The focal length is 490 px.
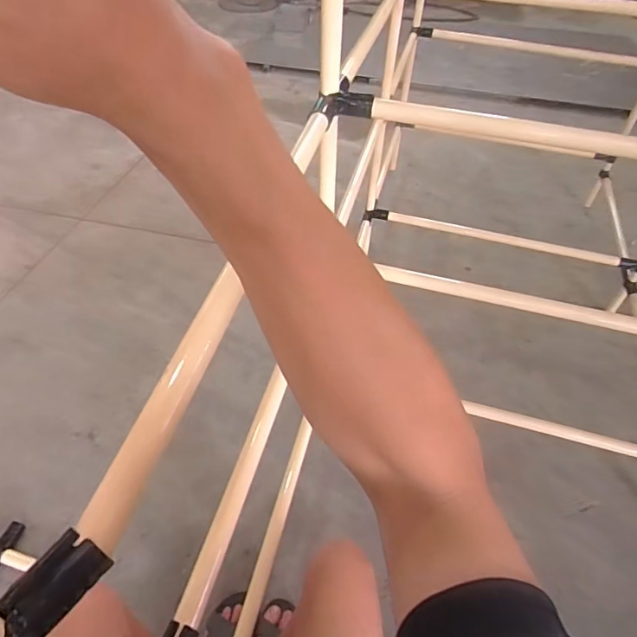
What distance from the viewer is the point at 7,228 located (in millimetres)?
1805

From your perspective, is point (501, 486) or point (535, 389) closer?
point (501, 486)

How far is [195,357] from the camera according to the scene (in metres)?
0.381

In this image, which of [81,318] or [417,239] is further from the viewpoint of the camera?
[417,239]

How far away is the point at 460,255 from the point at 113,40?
5.607 feet

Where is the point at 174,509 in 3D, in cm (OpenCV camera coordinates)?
(-34.4, 45.6, 116.4)

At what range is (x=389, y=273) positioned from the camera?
3.411 feet

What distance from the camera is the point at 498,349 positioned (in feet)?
4.625

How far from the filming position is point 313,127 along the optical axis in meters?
0.626

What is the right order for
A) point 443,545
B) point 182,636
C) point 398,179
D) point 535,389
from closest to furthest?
1. point 443,545
2. point 182,636
3. point 535,389
4. point 398,179

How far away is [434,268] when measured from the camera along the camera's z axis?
182.3cm

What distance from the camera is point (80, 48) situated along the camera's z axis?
0.471 feet

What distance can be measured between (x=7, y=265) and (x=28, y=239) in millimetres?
155

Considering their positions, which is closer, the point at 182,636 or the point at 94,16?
the point at 94,16

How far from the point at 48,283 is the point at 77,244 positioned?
0.649 ft

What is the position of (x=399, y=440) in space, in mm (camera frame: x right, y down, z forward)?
(39, 59, 238)

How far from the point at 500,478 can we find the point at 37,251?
1.653 meters

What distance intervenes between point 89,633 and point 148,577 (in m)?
0.523

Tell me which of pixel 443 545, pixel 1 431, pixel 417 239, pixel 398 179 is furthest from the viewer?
pixel 398 179

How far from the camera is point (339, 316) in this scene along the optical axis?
0.710ft

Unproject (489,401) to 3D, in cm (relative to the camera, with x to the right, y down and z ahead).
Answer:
(50.7, 24.5, 144.4)

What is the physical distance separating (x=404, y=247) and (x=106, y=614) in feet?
4.659

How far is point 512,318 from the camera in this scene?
153.2 centimetres
